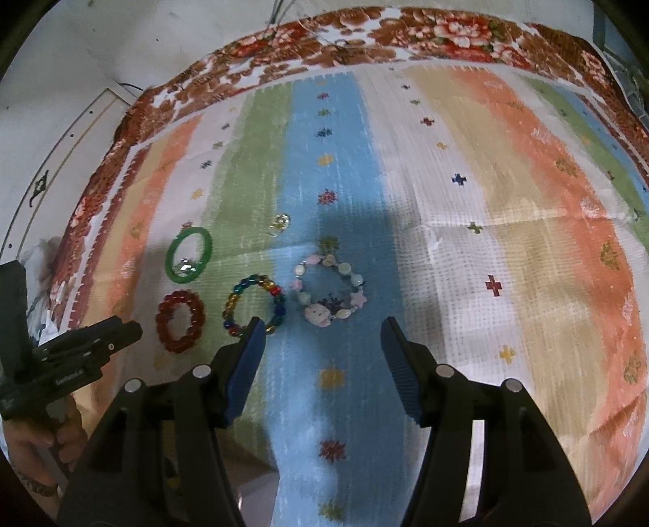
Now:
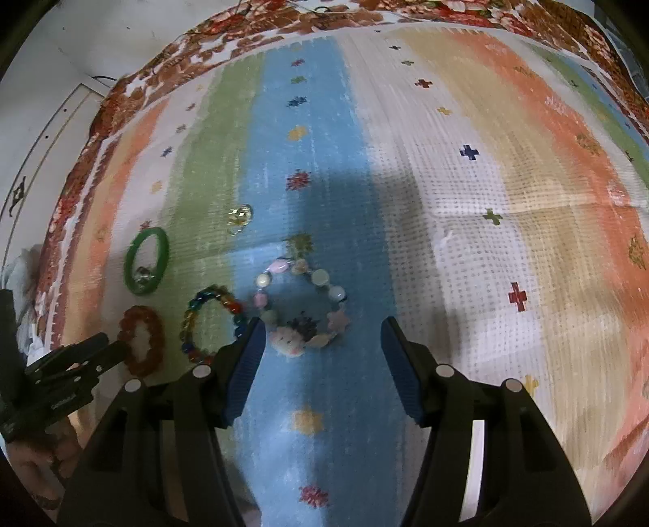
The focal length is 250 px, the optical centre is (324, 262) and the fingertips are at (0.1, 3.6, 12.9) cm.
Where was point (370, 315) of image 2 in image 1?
[382, 295]
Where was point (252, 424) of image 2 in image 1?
[283, 384]
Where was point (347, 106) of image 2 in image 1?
[366, 140]
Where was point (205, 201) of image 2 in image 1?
[245, 209]
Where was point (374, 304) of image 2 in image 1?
[384, 288]
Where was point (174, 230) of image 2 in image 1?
[217, 230]
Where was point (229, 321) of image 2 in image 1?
[269, 301]
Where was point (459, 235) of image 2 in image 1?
[448, 240]
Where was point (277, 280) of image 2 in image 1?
[310, 270]
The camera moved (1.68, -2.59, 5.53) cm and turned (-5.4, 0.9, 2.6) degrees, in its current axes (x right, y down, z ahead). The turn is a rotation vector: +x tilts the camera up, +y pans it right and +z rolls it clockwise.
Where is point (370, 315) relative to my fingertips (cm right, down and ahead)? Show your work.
Same point in image 1: (382, 295)
Lens distortion: small
Without the rotation = (382, 295) rotated by (5.4, -0.9, -2.6) degrees = (378, 269)
Shift in y = 269 − 315 = -46 px
Pixels from centre = 269 − 262 = 7 px
Depth = (focal length × move down − pixels from centre × move ahead) / shift = (250 × (-2.59) − 7 × 5.53) / (-46) = (-647.5 − 38.71) / (-46) = -686.21 / (-46) = 14.9 cm
Right of the camera ≈ 2.8 cm
Down from the camera ≈ 3.3 cm
Offset = (right, down, depth) − fingertips = (2.8, 3.3, 14.9) − (0.1, 3.6, 12.9) = (2.7, -0.3, 2.0) cm
Between the fingers? no
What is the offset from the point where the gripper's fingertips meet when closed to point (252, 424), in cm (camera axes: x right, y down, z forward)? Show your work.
Same point in image 1: (283, 384)
Lens distortion: too large to triangulate
Estimated depth ≈ 13.8 cm
Right of the camera ≈ -4.9 cm
Down from the camera ≈ 11.0 cm
Offset = (right, down, depth) − fingertips = (-4.9, 11.0, 13.8) − (0.1, 3.6, 12.9) = (-5.0, 7.4, 0.9) cm
Between the fingers? no
